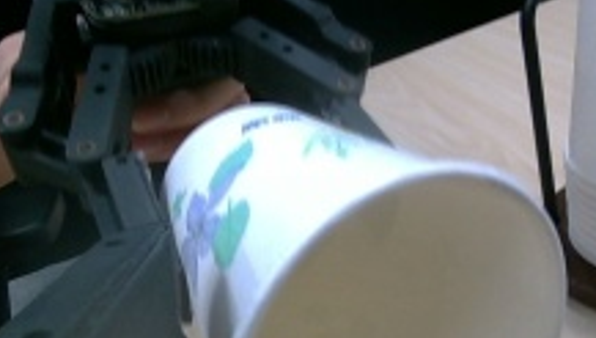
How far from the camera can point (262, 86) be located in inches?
7.89

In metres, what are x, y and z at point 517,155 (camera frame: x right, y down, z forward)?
(0.141, -0.009, 0.375)

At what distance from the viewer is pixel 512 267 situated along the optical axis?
0.373 ft

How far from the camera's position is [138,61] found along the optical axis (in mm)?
193

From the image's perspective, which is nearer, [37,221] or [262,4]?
[262,4]

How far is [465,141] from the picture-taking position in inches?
16.06

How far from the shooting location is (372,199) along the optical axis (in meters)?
0.086

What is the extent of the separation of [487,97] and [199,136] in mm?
353

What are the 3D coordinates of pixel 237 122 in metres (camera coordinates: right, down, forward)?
(-0.014, -0.011, 0.143)

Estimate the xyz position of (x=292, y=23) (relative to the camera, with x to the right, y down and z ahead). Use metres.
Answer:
(-0.001, -0.049, 0.208)

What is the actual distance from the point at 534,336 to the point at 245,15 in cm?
15.1

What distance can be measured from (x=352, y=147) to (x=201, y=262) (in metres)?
0.035

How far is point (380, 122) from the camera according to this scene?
469 mm

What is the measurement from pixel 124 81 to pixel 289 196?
0.102m

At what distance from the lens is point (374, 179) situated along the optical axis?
0.090 meters

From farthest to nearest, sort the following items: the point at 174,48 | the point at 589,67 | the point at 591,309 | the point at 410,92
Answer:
the point at 410,92, the point at 591,309, the point at 589,67, the point at 174,48

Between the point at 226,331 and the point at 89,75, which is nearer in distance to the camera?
the point at 226,331

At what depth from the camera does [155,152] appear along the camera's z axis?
229mm

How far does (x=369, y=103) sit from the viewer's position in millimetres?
511

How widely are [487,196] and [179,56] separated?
0.427 ft

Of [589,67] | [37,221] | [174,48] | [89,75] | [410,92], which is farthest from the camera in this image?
[410,92]

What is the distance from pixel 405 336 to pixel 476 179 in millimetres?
52
